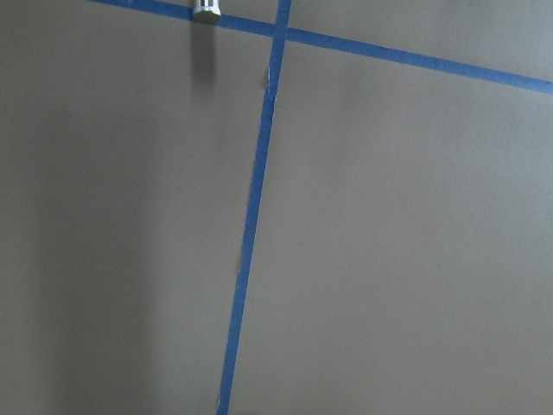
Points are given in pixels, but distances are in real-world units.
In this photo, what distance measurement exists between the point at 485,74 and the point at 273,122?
0.194 m

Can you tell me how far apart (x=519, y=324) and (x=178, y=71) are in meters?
0.390

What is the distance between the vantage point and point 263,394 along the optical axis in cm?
35.8

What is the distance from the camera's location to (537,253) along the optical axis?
1.246ft

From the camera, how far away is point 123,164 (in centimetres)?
31.9

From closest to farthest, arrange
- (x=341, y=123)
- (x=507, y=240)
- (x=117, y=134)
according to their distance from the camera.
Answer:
1. (x=117, y=134)
2. (x=341, y=123)
3. (x=507, y=240)

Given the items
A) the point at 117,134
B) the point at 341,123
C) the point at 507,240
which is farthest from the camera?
the point at 507,240

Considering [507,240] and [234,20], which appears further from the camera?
[507,240]

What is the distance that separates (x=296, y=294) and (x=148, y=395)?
0.506ft

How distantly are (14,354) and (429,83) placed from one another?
1.363ft

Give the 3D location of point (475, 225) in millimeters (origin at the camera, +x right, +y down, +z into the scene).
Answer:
(182, 18, 367)

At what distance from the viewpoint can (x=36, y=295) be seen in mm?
321

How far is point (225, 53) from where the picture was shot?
320 millimetres

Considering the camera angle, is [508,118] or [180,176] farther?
[508,118]

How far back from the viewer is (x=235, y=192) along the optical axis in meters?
0.334

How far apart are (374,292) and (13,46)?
35.4 cm

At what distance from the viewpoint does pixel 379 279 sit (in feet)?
1.183

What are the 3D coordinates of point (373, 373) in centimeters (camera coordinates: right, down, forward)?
(8.9, 15.6, 37.0)

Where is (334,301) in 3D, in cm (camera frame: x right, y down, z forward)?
(5.1, 8.5, 35.7)

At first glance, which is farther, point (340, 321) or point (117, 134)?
point (340, 321)

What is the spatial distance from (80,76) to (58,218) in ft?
0.368

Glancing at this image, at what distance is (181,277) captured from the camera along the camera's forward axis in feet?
1.102

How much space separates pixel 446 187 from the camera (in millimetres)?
359
